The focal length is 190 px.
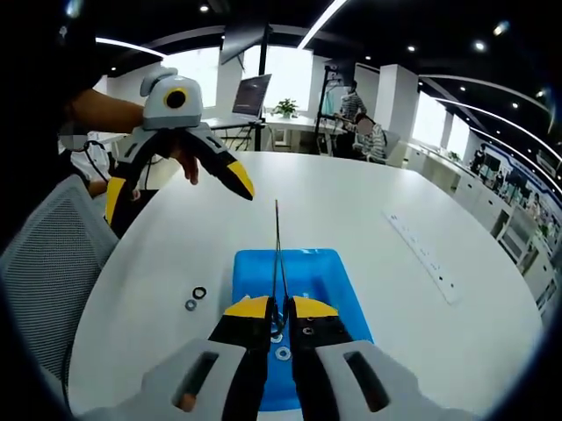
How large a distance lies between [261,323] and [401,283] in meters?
0.266

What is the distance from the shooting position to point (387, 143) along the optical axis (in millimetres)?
1848

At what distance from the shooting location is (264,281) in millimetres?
228

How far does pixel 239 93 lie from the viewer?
892 mm

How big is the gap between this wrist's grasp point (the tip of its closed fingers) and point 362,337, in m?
0.089

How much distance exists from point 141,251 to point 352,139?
2.441 m

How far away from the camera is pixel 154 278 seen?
20.6cm

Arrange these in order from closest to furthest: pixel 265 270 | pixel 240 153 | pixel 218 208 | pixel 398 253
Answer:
pixel 265 270
pixel 398 253
pixel 218 208
pixel 240 153

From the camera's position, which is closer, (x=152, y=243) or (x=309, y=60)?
(x=152, y=243)

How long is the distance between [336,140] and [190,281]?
242.6 centimetres

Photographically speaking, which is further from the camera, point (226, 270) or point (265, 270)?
point (226, 270)

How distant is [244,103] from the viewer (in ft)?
2.794

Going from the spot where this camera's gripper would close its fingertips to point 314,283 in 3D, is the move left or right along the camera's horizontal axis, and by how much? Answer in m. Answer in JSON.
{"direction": "right", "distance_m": 0.039}

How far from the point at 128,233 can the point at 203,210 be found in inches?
6.61

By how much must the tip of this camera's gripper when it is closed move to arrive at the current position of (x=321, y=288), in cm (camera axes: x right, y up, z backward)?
(4.8, -3.5, -10.1)

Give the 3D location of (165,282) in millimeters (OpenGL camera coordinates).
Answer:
(-160, -94, -206)

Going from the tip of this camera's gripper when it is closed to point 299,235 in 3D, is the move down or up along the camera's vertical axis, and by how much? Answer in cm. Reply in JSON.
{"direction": "up", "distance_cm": 2.5}

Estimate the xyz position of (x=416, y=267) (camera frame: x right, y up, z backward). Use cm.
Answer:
(24.7, -9.8, -26.7)

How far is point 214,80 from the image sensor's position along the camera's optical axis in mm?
3144

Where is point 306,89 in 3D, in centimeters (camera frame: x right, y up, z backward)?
(55.0, 280.8, -344.5)

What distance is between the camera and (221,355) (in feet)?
0.158

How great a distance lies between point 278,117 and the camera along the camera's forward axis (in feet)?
8.916

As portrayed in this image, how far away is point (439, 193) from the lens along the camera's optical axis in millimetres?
643

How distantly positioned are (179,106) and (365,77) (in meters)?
4.712

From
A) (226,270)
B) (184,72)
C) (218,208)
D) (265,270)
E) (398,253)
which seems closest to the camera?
(265,270)

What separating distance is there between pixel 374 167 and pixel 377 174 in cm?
12.1

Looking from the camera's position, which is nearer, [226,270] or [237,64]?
[226,270]
